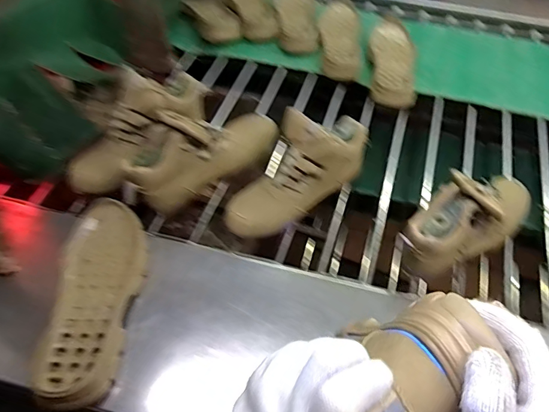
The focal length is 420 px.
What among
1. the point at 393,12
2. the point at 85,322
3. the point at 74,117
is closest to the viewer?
the point at 85,322

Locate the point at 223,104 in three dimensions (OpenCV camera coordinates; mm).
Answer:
(-99, -203, 863)

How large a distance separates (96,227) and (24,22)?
0.315 meters

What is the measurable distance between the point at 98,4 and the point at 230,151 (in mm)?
337

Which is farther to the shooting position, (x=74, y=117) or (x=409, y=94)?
(x=409, y=94)

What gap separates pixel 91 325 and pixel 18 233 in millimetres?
246

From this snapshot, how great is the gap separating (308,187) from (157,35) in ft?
1.455

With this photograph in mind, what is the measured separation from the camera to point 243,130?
70.9cm

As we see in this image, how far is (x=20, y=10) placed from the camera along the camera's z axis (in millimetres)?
636

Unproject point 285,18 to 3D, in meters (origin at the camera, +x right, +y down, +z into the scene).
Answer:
(0.031, -0.435, 0.987)

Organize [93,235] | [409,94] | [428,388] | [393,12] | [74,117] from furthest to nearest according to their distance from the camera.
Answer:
[393,12]
[409,94]
[74,117]
[93,235]
[428,388]

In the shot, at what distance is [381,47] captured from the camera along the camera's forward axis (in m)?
0.916

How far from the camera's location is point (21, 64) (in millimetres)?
667

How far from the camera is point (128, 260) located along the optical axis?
0.586 metres

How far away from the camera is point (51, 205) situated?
75.1 centimetres

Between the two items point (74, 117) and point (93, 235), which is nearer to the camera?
point (93, 235)

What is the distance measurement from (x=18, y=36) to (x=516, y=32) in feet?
3.434

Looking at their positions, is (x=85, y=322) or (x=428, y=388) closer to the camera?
(x=428, y=388)

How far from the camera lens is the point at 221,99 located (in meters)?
0.867

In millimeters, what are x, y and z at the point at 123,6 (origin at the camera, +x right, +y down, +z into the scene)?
(-258, -348, 769)

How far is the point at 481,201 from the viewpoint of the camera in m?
0.536

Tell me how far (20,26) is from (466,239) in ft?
2.319

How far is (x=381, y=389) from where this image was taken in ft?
0.807
